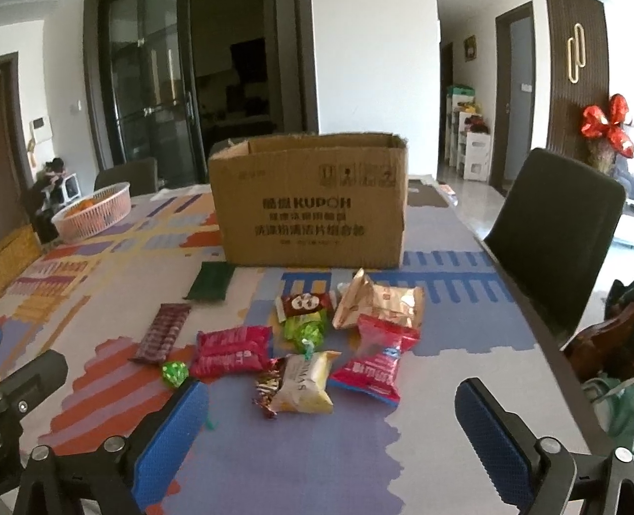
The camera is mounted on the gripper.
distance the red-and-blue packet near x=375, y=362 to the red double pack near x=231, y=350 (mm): 126
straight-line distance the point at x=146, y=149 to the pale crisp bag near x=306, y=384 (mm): 2093
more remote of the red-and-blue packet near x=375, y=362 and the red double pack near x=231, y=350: red double pack
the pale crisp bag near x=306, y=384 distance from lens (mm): 205
